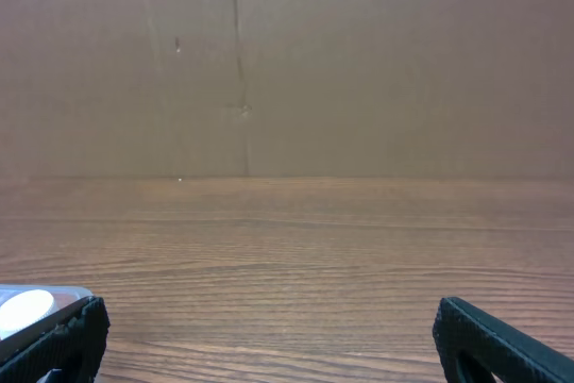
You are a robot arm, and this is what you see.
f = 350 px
Along the approach axis only, how far from the fingertips to the white cap at pixel (27,307)? (Unit: millimetres) No need to be exact. Tell me briefly.
Roughly 82 millimeters ahead of the tips.
Should the hand be moved left or right to match up with the white cap at pixel (27,307)? Tell me briefly.
Confirmed: left.
